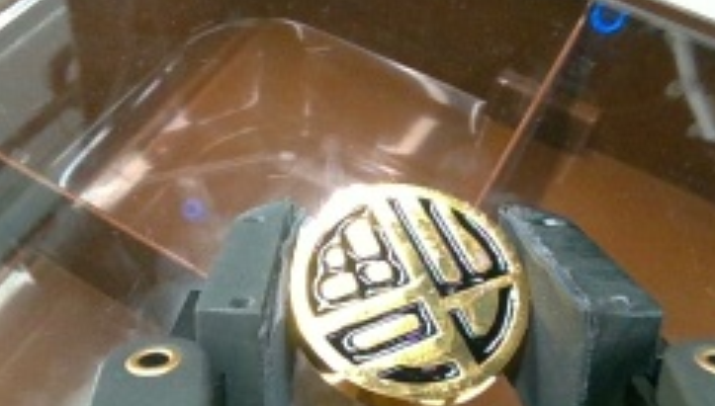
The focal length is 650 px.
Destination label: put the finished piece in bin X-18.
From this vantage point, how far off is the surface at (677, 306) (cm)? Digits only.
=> 18.6
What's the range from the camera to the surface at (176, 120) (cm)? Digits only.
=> 21.3
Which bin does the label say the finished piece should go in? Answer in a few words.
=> Bin X-18
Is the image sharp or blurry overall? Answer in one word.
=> Blurry
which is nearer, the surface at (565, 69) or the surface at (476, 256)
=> surface at (476, 256)
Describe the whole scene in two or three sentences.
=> A gripper with two dark grey jaws holds a round, shiny gold piece with a raised design and black recesses. Behind it are clear plastic panels with bright reflections, over a brown surface. A couple of small blue ring shapes can also be seen.
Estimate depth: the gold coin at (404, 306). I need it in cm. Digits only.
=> 8.8
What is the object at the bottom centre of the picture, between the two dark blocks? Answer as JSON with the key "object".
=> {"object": "round gold coin-like disc"}
